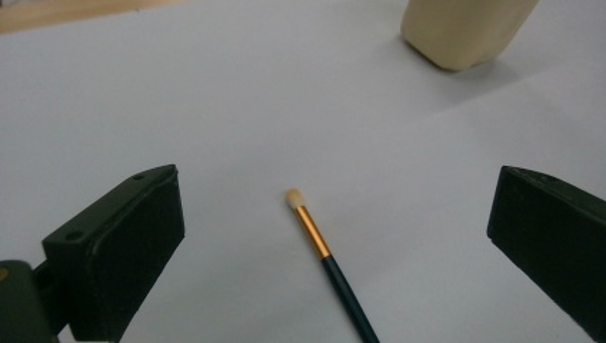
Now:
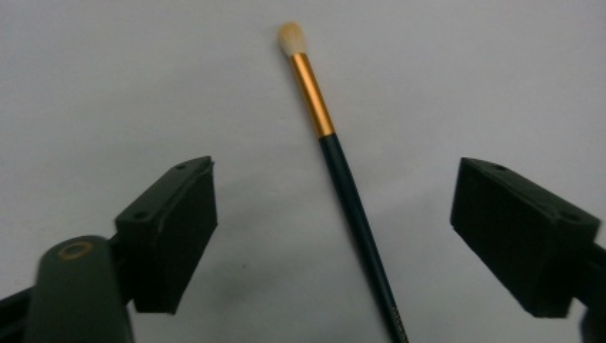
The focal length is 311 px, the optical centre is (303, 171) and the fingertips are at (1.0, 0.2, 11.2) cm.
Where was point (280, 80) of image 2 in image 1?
[289, 225]
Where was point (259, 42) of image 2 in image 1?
[273, 202]
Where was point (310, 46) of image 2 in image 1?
[307, 201]
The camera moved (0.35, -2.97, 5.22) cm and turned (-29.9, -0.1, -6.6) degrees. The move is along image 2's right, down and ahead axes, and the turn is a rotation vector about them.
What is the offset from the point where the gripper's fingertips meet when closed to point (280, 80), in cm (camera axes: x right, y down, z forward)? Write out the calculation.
Match in image 1: (289, 225)
Lens distortion: small
Corrected for the turn = (289, 225) rotated by (29.9, 0.1, 6.6) degrees = (292, 56)
Disparity in y = 56 − 80 = -24 px
Pixels from centre = 56 − 171 = -115 px
Depth = (focal length × move down − pixels from centre × move ahead) ÷ disparity = (311 × (-2.97) − (-115) × 5.22) ÷ (-24) = (-923.67 − (-600.3)) ÷ (-24) = -323.37 ÷ (-24) = 13.5 cm
Right of the camera = (x − centre x) × depth ÷ focal length = (280 − 303) × 13.5 ÷ 311 = -1.0 cm
Down from the camera = (y − centre y) × depth ÷ focal length = (80 − 171) × 13.5 ÷ 311 = -4.0 cm
Offset = (right, down, depth) − fingertips = (-1.0, -4.0, 13.5) − (1.0, 0.2, 11.2) = (-2.0, -4.2, 2.3) cm
Is that point where the fingertips would close? no
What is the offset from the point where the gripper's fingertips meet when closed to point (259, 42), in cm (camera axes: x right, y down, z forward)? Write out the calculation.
Match in image 1: (273, 202)
Lens distortion: small
Corrected for the turn = (273, 202) rotated by (29.9, 0.1, 6.6) degrees = (277, 27)
Disparity in x = 277 − 259 = 18 px
Pixels from centre = 277 − 303 = -26 px
Depth = (focal length × move right − pixels from centre × move ahead) ÷ disparity = (311 × 0.35 − (-26) × 5.22) ÷ 18 = (108.85 − (-135.72)) ÷ 18 = 244.57 ÷ 18 = 13.6 cm
Right of the camera = (x − centre x) × depth ÷ focal length = (259 − 303) × 13.6 ÷ 311 = -1.9 cm
Down from the camera = (y − centre y) × depth ÷ focal length = (42 − 171) × 13.6 ÷ 311 = -5.6 cm
Offset = (right, down, depth) − fingertips = (-1.9, -5.6, 13.6) − (1.0, 0.2, 11.2) = (-2.9, -5.8, 2.4) cm
Is that point where the fingertips would close? no
